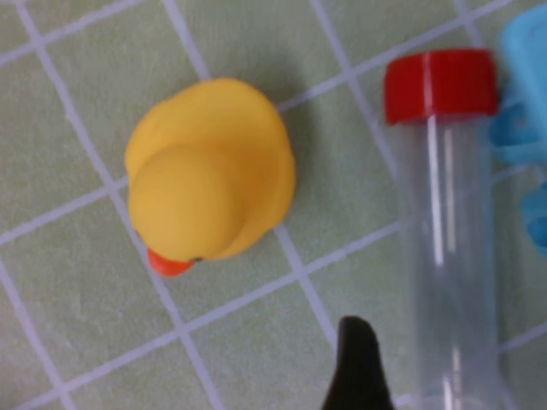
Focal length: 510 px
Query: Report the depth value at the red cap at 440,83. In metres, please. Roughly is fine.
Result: 0.14 metres
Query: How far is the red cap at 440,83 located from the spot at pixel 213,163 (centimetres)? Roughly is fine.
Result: 7 centimetres
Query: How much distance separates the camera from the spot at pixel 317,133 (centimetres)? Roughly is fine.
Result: 16 centimetres
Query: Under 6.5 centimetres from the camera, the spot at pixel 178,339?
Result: No
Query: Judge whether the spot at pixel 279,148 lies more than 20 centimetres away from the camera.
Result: No
